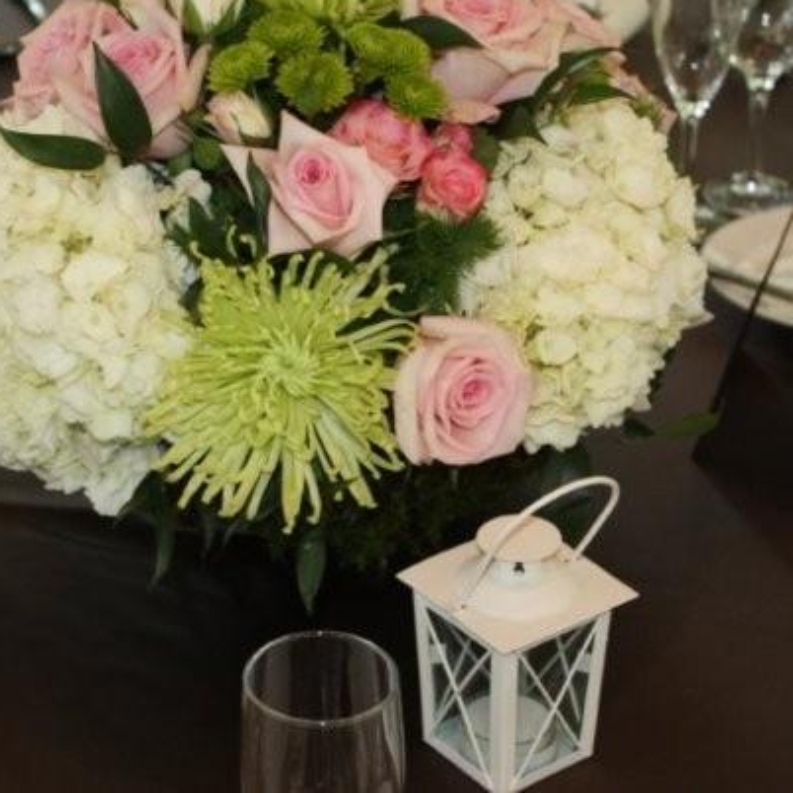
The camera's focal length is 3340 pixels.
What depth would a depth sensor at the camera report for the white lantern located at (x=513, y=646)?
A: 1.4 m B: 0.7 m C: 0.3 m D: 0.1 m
A
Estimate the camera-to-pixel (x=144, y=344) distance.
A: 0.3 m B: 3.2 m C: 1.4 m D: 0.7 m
C
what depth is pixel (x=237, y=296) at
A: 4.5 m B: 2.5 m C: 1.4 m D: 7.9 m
C
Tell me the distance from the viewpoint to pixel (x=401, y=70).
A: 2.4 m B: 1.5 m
B
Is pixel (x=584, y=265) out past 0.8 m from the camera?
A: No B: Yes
B
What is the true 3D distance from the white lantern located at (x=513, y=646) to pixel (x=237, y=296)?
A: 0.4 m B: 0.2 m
B
